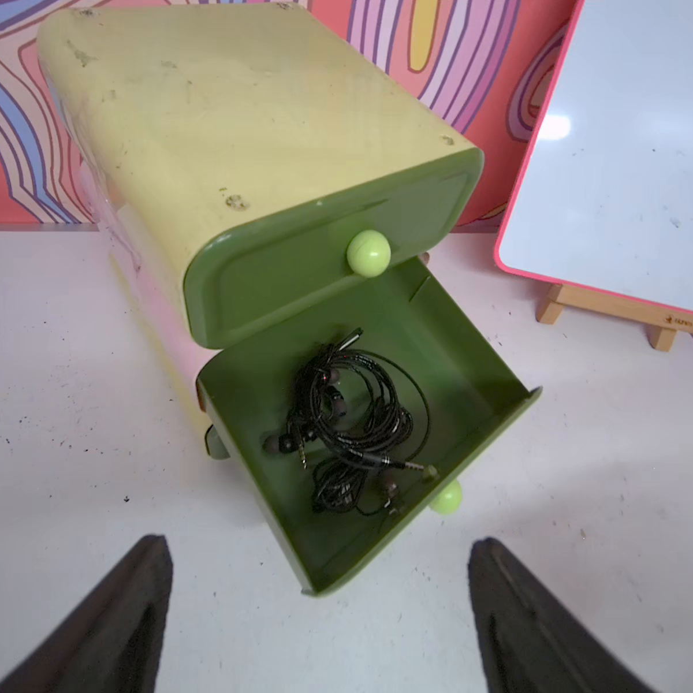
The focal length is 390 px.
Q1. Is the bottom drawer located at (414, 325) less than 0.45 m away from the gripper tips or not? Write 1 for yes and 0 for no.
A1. 1

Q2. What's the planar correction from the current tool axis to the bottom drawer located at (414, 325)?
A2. 0.072 m to the right / 0.050 m down

